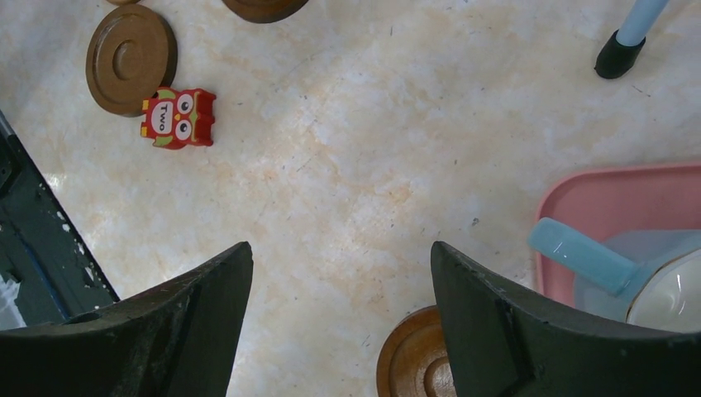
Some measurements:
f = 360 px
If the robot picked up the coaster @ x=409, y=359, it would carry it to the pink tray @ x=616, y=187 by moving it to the right in the frame.
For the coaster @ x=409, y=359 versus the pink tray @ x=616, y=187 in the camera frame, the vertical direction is down.
